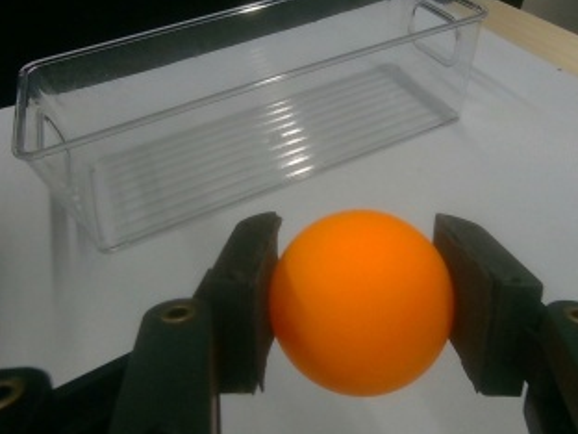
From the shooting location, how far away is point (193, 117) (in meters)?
0.201

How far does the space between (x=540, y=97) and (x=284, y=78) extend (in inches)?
8.06

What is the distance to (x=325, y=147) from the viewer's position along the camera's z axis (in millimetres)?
251

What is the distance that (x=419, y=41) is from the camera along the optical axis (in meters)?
0.215

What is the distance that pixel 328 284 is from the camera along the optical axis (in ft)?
0.219

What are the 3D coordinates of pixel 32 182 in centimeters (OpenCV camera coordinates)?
(-17.4, -2.3, 28.4)

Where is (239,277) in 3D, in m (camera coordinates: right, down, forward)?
(-0.008, 0.010, 0.064)

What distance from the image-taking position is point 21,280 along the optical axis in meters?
0.229

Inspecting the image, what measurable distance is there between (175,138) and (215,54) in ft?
0.328

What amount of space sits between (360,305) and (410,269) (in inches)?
0.43

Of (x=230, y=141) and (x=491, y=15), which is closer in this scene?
(x=230, y=141)

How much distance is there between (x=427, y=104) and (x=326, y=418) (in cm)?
19.5

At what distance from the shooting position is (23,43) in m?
0.771

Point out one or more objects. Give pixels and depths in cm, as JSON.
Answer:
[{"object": "orange ball", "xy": [362, 301], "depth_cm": 6.4}]

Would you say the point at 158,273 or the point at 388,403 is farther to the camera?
the point at 158,273

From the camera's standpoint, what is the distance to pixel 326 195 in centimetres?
24.3

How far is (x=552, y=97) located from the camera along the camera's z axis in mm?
281

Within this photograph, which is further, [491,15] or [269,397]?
[491,15]
